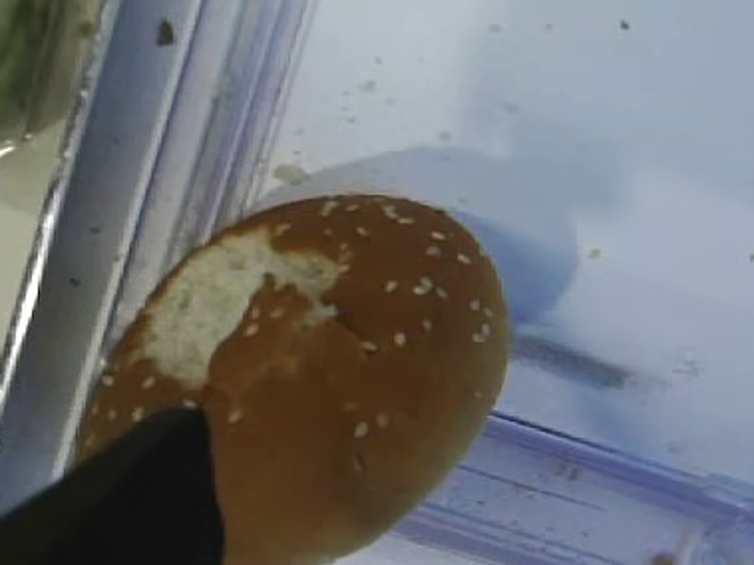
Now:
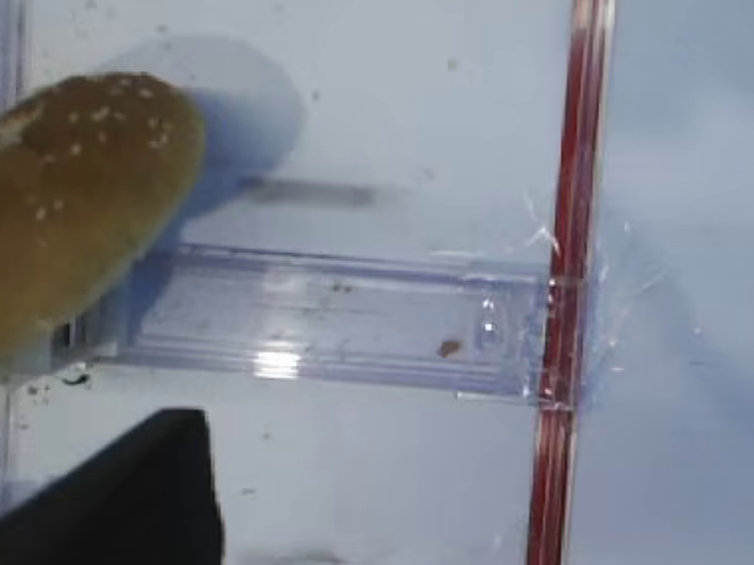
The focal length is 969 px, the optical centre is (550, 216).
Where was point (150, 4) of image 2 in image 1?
[436, 106]
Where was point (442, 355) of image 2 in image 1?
out of view
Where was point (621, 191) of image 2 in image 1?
out of view
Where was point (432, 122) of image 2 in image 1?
[716, 315]
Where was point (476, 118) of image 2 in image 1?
out of view
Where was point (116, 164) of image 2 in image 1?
[442, 365]
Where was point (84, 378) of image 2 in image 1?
hidden
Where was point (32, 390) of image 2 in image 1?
hidden
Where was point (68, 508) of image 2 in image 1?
on the gripper
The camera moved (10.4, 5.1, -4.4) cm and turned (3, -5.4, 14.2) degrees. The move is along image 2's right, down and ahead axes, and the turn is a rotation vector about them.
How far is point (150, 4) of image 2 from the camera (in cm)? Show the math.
Same point in image 1: (436, 106)
Lens distortion: small
Corrected for the turn = (436, 106) rotated by (-3, 5.4, -14.2) degrees = (510, 177)
Shift in x = 510 − 150 = 360 px
Pixels from centre = 510 − 550 = -40 px
Depth = (focal length × move right − pixels from centre × move ahead) ÷ shift = (969 × 10.4 − (-40) × (-4.4)) ÷ 360 = (10077.6 − 176) ÷ 360 = 9901.6 ÷ 360 = 27.5 cm
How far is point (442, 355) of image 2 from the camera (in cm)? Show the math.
Same point in image 1: out of view, so can't triangulate
Depth ≈ 28.5 cm
